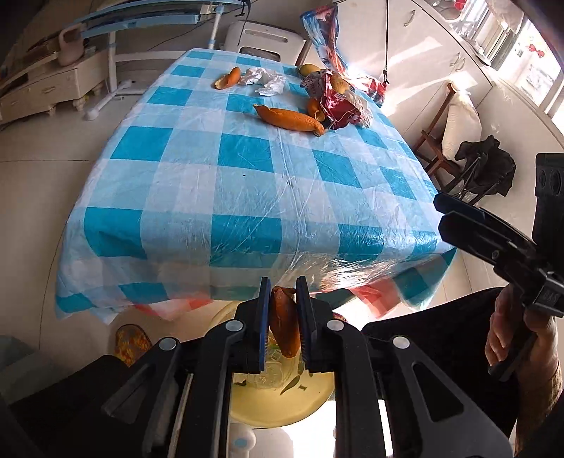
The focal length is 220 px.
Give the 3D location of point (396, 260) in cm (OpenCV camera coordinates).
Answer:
(13.4, 3.7, 22.4)

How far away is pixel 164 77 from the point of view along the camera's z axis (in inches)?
9.79

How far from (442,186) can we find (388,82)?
0.760 m

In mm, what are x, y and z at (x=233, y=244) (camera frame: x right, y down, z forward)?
(-34, 11, 157)

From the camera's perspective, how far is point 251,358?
0.207 ft

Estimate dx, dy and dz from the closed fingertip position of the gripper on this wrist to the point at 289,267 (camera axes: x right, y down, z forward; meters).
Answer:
(0.008, -0.001, 0.060)

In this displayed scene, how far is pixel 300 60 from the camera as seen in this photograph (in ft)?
2.613

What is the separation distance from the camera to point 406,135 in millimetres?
1150

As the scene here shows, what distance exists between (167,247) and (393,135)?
44.2 cm

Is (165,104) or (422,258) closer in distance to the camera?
(165,104)

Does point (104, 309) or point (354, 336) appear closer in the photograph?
point (354, 336)

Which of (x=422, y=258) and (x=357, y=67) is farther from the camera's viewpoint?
(x=357, y=67)

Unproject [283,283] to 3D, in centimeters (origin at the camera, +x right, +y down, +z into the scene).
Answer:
(0.4, 5.8, 22.4)

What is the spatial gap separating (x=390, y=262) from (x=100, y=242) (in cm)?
28.7

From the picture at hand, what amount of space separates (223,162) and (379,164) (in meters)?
0.219

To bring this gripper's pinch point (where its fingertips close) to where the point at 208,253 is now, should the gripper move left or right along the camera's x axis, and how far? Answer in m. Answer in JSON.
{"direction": "left", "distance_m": 0.054}

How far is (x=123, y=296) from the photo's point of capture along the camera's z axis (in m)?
0.200

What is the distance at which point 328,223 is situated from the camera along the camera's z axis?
0.613 feet

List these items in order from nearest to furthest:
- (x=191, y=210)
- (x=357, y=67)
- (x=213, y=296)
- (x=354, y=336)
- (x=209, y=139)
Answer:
(x=354, y=336) < (x=191, y=210) < (x=209, y=139) < (x=213, y=296) < (x=357, y=67)

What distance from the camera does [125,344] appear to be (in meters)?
0.330

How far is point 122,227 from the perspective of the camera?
128 millimetres

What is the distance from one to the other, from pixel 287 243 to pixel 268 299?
2.84 inches

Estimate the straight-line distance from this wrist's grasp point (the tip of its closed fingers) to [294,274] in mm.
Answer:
80

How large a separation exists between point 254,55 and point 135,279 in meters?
1.042

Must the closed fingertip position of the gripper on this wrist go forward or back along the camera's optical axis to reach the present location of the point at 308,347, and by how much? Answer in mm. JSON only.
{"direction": "back", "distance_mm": 64}

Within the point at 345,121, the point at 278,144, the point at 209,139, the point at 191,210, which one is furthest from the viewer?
the point at 345,121

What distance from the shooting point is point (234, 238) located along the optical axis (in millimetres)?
156
